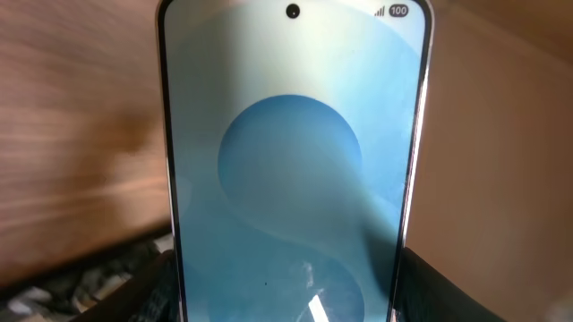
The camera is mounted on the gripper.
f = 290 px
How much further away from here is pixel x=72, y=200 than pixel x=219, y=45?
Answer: 8.8 inches.
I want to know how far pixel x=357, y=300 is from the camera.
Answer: 3.6 inches.
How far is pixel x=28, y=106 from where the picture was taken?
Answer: 8.3 inches.
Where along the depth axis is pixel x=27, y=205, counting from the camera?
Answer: 10.3 inches.
